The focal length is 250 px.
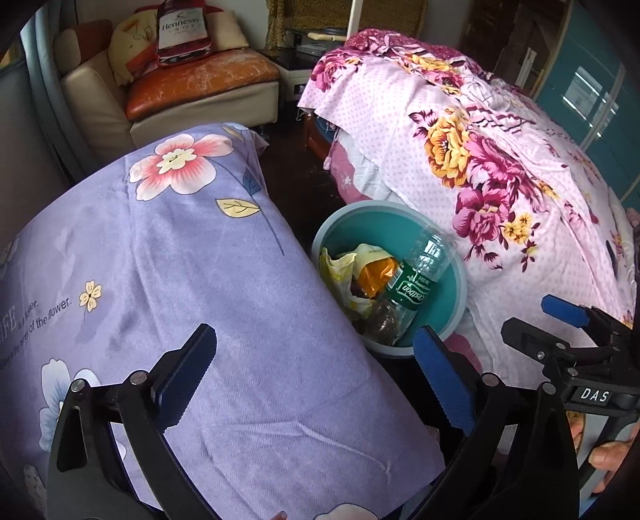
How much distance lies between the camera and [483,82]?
332mm

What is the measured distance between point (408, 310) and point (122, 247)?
0.394m

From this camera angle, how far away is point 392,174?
452mm

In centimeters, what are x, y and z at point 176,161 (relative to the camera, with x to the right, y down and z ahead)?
(-19.7, -14.2, 29.3)

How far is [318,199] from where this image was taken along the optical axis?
979mm

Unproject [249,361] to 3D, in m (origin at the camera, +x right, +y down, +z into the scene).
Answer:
(-0.055, 0.086, 0.195)

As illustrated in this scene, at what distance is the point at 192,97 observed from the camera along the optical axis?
27.09 inches

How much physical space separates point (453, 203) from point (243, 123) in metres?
0.935

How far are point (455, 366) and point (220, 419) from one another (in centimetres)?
18.6

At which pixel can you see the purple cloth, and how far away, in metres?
(180, 260), 0.231 metres

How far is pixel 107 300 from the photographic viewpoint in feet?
0.651

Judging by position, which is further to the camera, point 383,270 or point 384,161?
point 384,161

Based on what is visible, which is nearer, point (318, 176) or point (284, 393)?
point (284, 393)

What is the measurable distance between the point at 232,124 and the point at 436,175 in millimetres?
385

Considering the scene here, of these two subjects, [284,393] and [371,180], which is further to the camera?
[371,180]

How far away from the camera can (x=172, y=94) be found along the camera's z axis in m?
0.644

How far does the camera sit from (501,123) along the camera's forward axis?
0.337m

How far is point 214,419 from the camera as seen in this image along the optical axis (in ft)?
0.540
